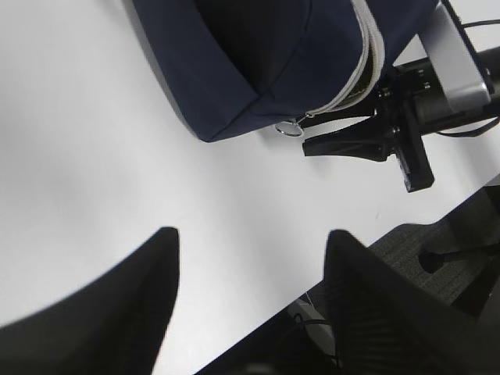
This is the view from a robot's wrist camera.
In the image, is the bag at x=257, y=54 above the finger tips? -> Yes
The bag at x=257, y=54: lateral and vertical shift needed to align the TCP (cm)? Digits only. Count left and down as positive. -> [-0.1, -5.6]
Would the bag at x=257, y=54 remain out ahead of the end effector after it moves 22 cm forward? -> No
